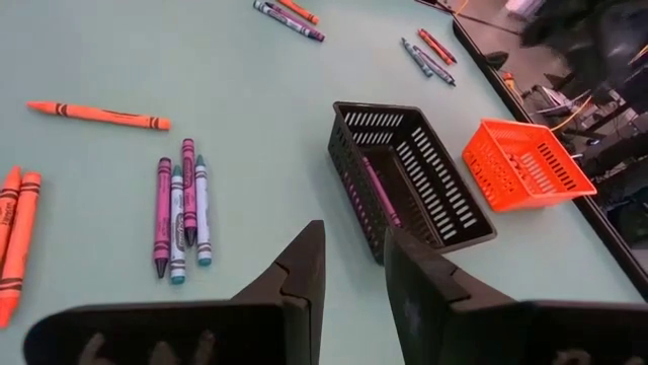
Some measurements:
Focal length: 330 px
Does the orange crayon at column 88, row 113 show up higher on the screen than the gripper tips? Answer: Yes.
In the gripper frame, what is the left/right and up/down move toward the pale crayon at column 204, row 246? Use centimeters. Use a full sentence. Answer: The sideways and vertical offset from the gripper's axis to the pale crayon at column 204, row 246 is 9 centimetres left and 6 centimetres down.
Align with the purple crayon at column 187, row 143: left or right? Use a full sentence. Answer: In this image, the purple crayon at column 187, row 143 sits on the gripper's left.
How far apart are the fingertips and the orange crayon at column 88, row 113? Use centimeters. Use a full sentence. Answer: Distance from the claw tips to the orange crayon at column 88, row 113 is estimated at 24 centimetres.
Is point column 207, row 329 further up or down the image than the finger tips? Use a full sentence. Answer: Point column 207, row 329 is further down in the image.
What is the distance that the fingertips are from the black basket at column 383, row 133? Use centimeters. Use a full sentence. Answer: Right now, the black basket at column 383, row 133 is 25 centimetres from the gripper tips.
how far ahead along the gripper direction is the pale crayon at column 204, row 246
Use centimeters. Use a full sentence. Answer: The approach depth from the fingertips to the pale crayon at column 204, row 246 is about 9 centimetres.
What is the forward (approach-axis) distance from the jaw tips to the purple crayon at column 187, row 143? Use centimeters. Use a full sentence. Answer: Along where the gripper points, the separation between its tips and the purple crayon at column 187, row 143 is 16 centimetres.
